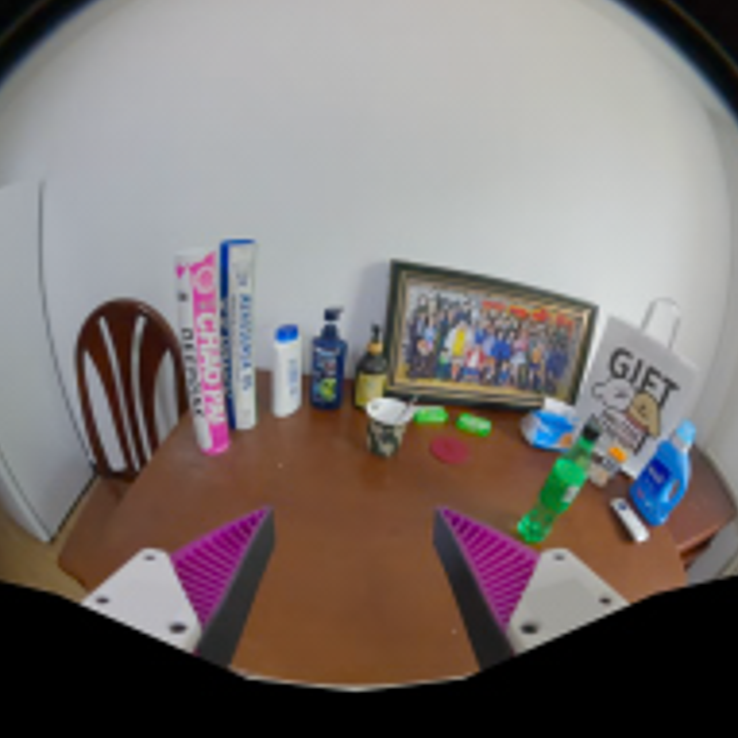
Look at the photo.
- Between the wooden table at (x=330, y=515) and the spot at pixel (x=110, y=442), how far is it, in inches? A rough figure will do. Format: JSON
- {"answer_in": 35}
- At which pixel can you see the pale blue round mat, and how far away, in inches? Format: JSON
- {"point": null, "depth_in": null}
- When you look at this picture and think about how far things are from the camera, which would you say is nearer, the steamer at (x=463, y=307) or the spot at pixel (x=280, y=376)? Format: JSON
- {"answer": null}
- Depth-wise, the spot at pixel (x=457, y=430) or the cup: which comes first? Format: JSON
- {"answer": "cup"}
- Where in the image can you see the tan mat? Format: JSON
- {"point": null}
